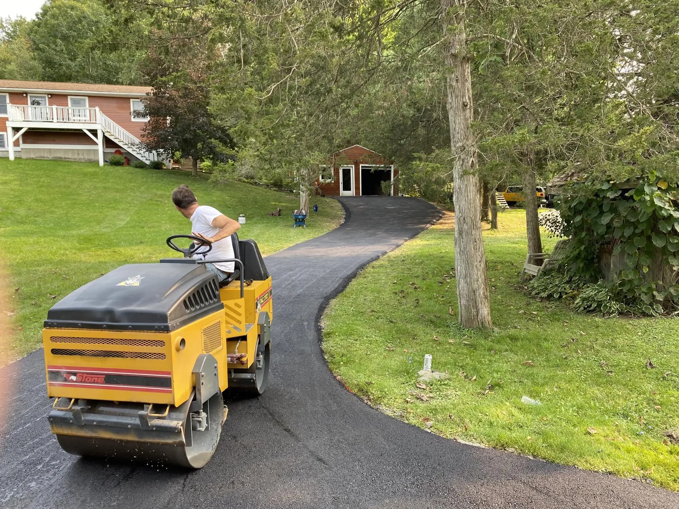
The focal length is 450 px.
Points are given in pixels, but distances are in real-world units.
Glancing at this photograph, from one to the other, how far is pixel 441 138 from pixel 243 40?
535 inches

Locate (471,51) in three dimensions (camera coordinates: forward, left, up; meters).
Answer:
(6.33, -1.87, 2.89)

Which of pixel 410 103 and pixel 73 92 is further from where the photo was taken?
pixel 73 92

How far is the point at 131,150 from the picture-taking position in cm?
2916

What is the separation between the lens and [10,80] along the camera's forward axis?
29391 millimetres

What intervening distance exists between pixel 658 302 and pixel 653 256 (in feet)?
2.57

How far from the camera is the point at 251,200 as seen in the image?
26344 mm

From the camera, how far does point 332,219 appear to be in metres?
23.7

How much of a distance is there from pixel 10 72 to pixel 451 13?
49780 mm

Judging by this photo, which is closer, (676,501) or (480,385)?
(676,501)

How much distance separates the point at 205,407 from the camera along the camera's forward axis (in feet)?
11.3

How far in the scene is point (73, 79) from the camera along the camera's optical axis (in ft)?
140

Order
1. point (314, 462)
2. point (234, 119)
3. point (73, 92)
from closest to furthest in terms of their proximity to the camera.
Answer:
1. point (314, 462)
2. point (234, 119)
3. point (73, 92)

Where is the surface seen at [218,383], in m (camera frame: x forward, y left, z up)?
(3.40, 0.92, -0.98)

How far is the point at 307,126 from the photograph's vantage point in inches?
324

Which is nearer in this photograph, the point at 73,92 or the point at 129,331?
the point at 129,331

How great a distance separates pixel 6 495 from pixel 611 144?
21.3ft

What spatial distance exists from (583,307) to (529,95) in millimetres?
4161

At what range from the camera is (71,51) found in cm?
4325

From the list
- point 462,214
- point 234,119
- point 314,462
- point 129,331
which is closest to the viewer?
point 129,331

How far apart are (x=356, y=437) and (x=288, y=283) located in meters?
6.32

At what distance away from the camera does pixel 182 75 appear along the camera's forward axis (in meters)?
7.47

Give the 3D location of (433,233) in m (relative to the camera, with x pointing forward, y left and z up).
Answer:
(19.86, -4.16, 0.94)
